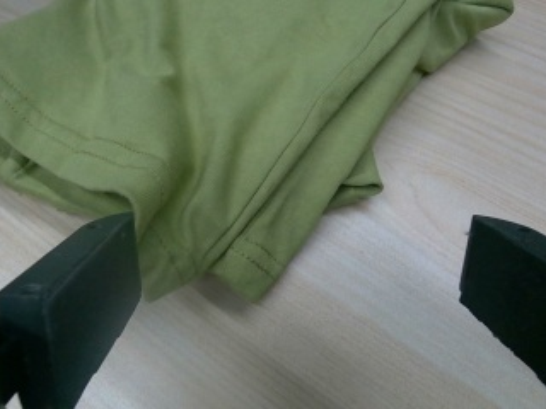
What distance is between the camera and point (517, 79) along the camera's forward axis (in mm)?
203

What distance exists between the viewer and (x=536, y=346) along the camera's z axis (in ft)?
0.239

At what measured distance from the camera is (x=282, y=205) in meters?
0.145

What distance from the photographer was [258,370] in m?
0.135

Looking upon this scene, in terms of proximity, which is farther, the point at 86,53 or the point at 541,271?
the point at 86,53

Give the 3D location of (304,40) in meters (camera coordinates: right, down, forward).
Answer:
(0.015, -0.081, 0.182)

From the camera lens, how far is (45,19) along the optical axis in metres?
0.178

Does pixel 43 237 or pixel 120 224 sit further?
pixel 43 237

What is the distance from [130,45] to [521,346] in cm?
19.5

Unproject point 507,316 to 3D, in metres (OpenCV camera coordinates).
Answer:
(0.050, 0.024, 0.079)

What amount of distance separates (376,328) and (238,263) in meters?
0.059

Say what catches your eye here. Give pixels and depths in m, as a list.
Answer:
- shirt [202,111]: 0.158 m

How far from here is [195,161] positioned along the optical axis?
0.475 feet

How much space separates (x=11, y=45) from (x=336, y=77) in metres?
0.147

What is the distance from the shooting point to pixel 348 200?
16.0 centimetres

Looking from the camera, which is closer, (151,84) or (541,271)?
(541,271)

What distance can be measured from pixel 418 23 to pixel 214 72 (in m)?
0.098

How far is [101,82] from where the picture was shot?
0.172m
